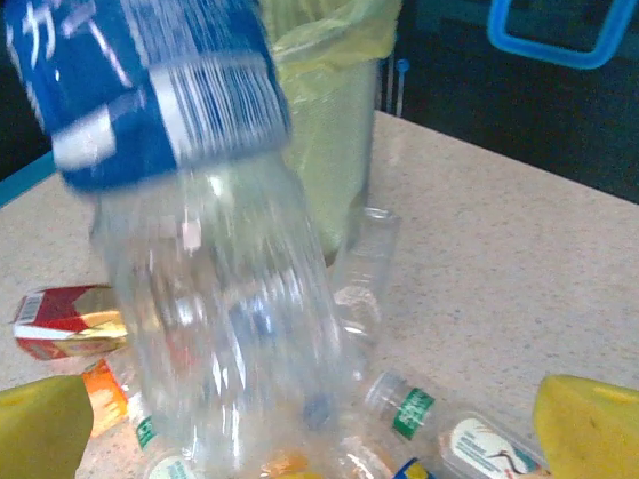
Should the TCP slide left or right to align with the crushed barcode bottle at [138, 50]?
left
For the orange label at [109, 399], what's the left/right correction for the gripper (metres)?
0.175 metres left
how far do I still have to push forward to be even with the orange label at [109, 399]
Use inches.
~8.5 inches
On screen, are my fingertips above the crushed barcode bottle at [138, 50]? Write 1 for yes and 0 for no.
0
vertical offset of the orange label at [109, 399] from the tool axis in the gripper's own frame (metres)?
0.234 metres down
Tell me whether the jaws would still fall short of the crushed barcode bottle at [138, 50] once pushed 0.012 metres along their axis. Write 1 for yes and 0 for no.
1
